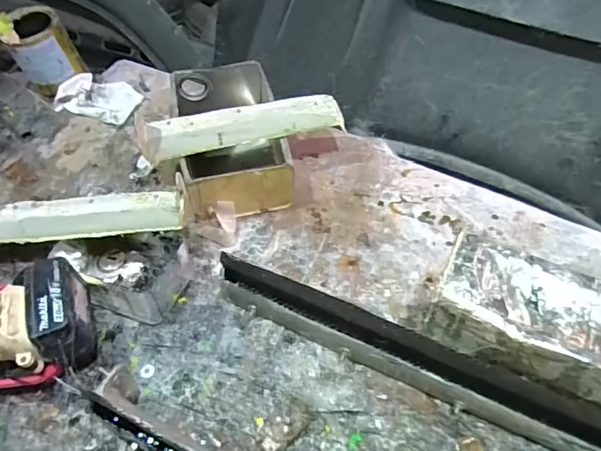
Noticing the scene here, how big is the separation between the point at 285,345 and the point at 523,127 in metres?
1.11

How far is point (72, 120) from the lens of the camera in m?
0.90

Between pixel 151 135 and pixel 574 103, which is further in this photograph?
pixel 574 103

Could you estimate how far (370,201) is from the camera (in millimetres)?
779

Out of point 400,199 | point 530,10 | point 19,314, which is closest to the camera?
point 19,314

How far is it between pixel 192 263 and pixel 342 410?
301 mm

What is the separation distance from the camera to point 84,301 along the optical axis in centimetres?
57.2

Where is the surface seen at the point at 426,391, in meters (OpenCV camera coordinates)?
(0.153, 0.201, 0.573)

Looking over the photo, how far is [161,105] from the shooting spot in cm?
92.0

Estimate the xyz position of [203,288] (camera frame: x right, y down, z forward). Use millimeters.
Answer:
(-141, 92, 689)

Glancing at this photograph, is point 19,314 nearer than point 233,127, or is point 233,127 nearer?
point 19,314

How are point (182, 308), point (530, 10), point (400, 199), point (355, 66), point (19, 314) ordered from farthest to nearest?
1. point (355, 66)
2. point (530, 10)
3. point (400, 199)
4. point (182, 308)
5. point (19, 314)

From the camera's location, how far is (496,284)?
495 mm

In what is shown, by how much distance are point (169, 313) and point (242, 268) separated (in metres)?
0.15

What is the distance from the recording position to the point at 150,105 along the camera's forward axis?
3.006 ft

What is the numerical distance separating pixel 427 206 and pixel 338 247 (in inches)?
6.49

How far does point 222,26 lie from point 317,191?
3.008 feet

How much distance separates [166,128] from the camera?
2.398 feet

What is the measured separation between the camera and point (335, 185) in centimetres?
80.4

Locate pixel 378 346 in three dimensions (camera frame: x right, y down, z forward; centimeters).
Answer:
(9.7, 15.0, 58.3)

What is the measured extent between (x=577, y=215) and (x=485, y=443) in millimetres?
1091

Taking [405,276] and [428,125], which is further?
[428,125]

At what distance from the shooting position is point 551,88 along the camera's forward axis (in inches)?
51.91
